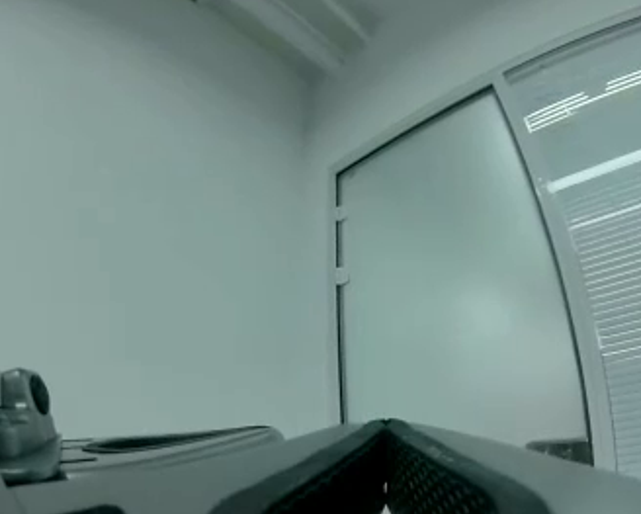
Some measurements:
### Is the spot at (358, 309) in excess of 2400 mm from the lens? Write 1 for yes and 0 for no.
0

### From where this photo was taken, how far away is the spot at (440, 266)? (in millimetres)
982 mm

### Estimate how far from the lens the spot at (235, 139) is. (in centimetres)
161.8 cm

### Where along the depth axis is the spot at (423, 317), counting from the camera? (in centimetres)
98.3 cm

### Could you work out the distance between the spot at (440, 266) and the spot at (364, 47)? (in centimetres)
174.9 cm

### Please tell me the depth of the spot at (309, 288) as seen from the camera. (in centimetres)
151.8 cm

